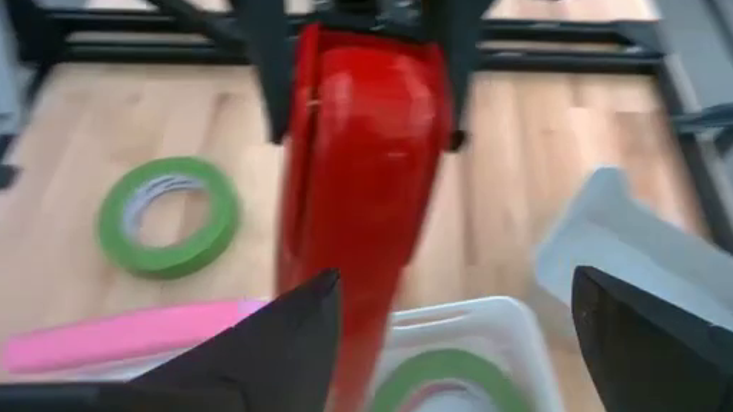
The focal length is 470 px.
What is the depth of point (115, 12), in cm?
56.7
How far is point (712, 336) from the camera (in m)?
0.071
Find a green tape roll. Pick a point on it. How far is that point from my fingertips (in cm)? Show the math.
Where the fingertips would meet: pixel (462, 285), depth ≈ 10.9 cm
Green tape roll: pixel (183, 173), depth ≈ 45.2 cm
Forward = object depth - fingertip depth = 45.2 - 10.9 = 34.3 cm
Right of the fingertips ≈ -24.0 cm
Down from the fingertips ≈ -5.1 cm
Straight-line distance = √(forward² + right² + down²) = √(34.3² + (-24.0)² + (-5.1)²) = 42.2 cm
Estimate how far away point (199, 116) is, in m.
0.517
